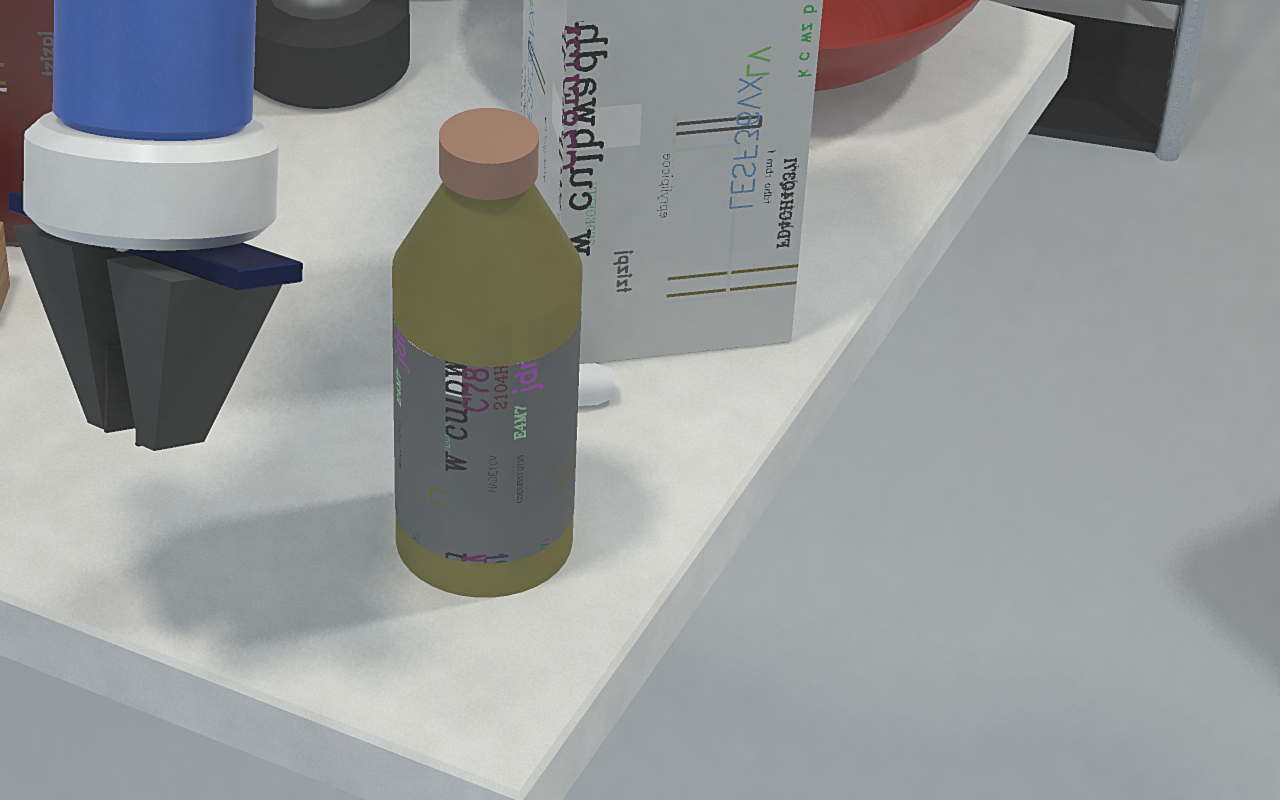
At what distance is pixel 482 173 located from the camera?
87.7cm

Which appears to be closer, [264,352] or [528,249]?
[528,249]

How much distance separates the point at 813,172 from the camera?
116.3 cm

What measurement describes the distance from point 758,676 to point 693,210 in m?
1.172

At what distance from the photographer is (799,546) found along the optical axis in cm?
228.1

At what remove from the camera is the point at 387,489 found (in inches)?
39.55

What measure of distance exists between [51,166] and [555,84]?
0.735ft

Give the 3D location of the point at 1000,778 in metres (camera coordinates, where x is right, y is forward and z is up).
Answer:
(0.255, 2.098, -0.268)

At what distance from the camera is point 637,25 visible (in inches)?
38.43

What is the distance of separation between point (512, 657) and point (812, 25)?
0.769 ft

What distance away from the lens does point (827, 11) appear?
1250 mm

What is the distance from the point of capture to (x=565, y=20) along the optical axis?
971 mm

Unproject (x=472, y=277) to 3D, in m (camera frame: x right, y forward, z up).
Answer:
(-0.050, 0.892, 0.037)

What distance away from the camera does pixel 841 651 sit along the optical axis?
86.31 inches

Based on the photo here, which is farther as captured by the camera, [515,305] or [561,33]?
[561,33]

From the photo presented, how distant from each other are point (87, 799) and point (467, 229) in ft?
4.089

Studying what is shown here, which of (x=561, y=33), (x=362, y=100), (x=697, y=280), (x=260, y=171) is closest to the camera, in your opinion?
(x=260, y=171)
